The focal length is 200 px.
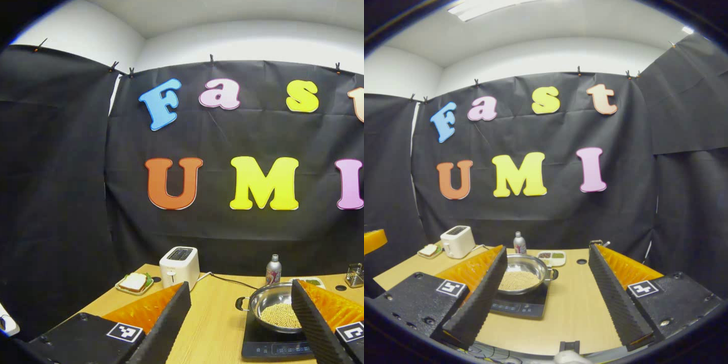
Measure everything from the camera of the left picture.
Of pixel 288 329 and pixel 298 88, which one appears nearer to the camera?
pixel 288 329

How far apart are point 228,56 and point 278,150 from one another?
74.0 cm

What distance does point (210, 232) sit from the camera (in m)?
0.942

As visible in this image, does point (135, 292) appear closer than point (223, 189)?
Yes

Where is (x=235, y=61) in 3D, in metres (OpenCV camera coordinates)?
(0.235, -0.807, 0.944)

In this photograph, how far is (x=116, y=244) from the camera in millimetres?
1124

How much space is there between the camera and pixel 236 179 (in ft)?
3.003

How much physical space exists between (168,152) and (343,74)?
1.138 m

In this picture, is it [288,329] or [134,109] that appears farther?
[134,109]

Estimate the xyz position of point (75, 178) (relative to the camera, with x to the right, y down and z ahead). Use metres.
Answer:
(-0.556, -0.037, 0.927)

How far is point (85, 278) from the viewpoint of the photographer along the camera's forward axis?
86.7 cm

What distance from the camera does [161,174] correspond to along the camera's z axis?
1041 mm

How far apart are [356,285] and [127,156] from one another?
1339 mm

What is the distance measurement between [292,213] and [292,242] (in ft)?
0.548

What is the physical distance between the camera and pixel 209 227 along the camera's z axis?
0.944 meters

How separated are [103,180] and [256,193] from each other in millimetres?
836

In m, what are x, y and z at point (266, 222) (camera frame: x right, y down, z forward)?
(0.390, 0.214, 0.853)

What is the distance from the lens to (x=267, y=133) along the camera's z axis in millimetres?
876

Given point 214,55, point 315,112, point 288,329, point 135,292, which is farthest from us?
point 214,55

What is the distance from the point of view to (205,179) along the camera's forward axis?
0.962 meters

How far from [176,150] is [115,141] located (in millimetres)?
419

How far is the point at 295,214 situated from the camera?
80.7 centimetres

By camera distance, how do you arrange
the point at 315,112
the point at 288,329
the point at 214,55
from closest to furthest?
the point at 288,329
the point at 315,112
the point at 214,55
